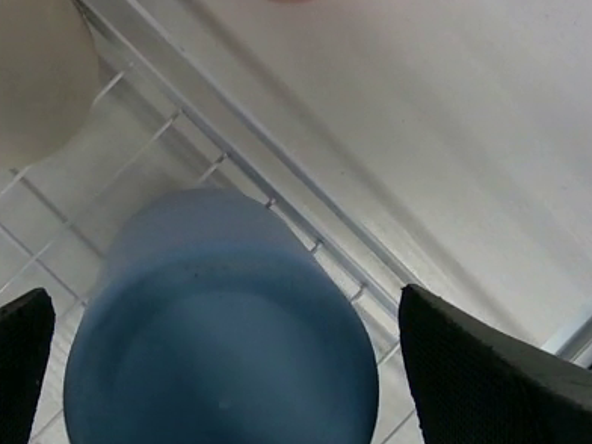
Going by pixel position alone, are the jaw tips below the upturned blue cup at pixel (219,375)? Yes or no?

no

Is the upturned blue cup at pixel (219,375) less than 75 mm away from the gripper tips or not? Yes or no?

yes

